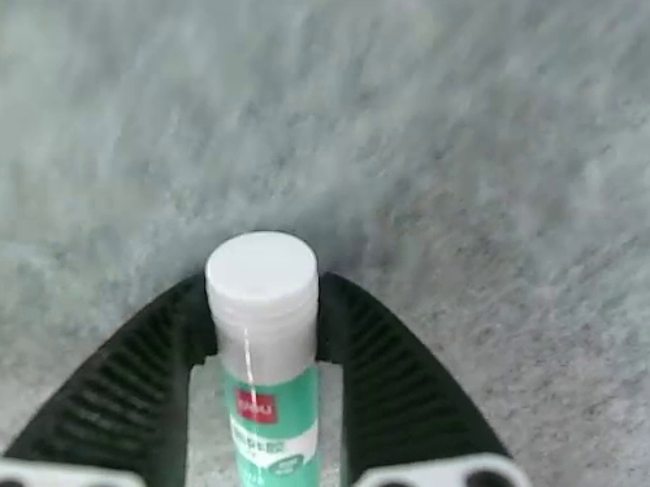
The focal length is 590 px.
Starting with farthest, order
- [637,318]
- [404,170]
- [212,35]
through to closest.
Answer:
[637,318]
[404,170]
[212,35]

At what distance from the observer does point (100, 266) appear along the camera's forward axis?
10.7 cm

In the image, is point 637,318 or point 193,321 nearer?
point 193,321

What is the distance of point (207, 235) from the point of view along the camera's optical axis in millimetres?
109

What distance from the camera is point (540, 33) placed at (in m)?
0.102

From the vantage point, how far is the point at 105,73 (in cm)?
8.7

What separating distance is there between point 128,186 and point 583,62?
84 mm

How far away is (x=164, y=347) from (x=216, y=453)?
0.059m

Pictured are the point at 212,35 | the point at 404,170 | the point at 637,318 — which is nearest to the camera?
the point at 212,35

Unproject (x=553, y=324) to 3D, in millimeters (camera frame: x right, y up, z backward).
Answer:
(56, -20, -150)

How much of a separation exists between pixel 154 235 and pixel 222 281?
0.016m

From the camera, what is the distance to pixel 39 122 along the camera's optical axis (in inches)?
3.49

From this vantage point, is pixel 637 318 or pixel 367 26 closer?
pixel 367 26

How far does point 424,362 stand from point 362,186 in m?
0.034

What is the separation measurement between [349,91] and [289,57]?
0.041 feet

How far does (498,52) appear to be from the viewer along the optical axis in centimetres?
10.3

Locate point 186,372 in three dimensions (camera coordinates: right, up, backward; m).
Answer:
(-0.024, -0.022, -0.103)

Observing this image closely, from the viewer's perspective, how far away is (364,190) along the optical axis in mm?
113

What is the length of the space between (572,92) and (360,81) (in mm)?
42

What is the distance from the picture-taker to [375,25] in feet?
0.308

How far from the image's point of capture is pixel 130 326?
0.335ft

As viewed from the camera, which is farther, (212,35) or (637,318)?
(637,318)

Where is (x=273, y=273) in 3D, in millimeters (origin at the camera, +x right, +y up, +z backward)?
(-9, -5, -105)
